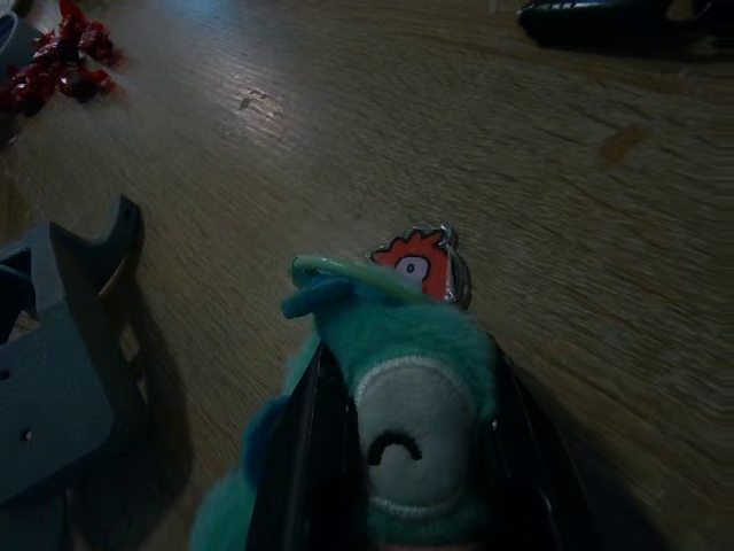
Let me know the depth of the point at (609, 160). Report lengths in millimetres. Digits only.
125
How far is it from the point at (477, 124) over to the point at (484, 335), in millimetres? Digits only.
83
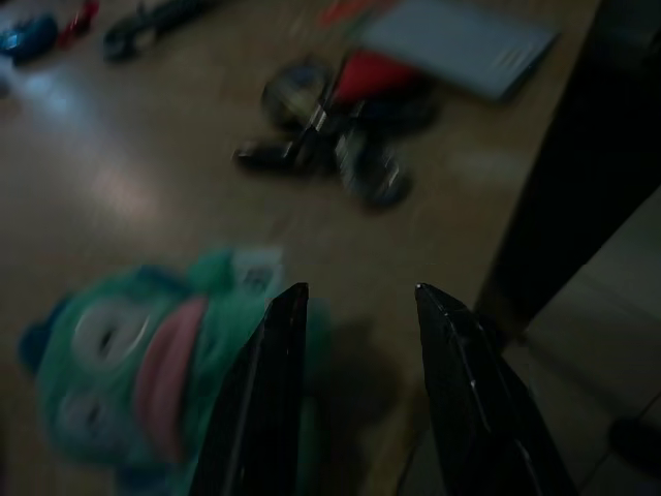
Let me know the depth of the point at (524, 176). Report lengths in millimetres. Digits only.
174
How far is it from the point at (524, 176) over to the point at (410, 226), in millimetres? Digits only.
52
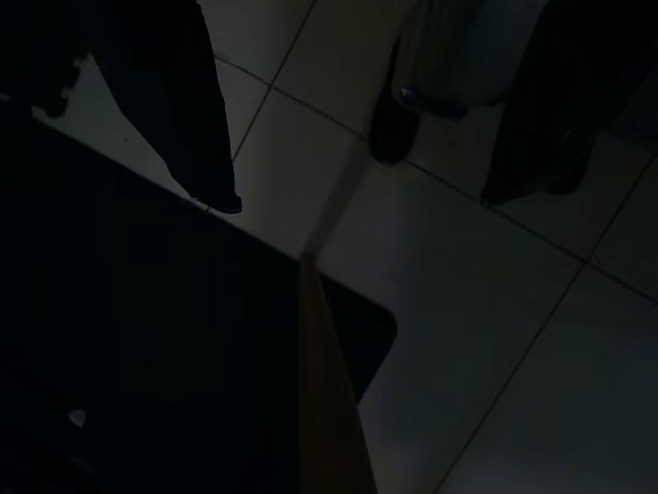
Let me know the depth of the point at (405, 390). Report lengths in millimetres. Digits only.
709
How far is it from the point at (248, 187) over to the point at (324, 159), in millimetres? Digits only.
136
